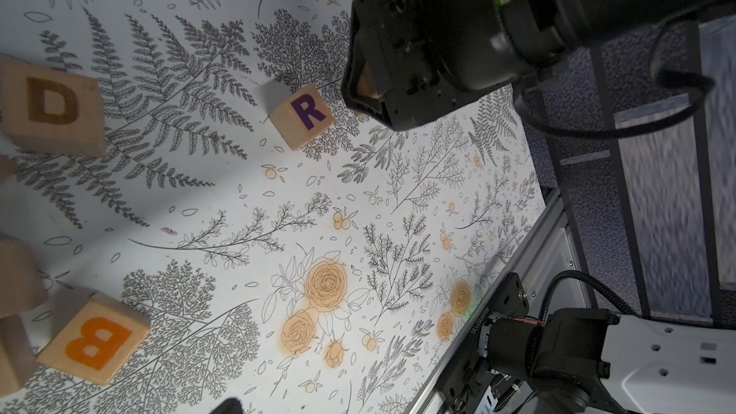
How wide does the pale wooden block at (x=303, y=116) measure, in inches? 1.6 in
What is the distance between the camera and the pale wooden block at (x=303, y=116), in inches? 8.2 in
